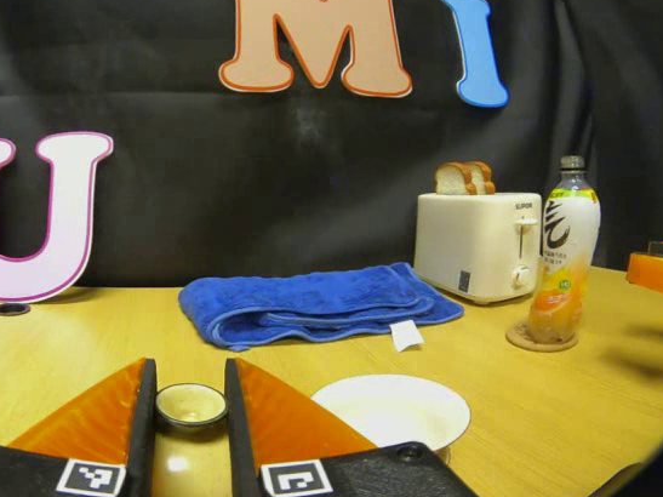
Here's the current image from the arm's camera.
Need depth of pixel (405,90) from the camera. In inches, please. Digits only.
27.7
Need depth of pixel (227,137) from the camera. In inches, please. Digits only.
23.5
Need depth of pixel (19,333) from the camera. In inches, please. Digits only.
12.7
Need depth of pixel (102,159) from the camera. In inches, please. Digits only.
21.0
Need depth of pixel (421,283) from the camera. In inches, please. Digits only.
24.9
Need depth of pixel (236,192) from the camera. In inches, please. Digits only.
25.0
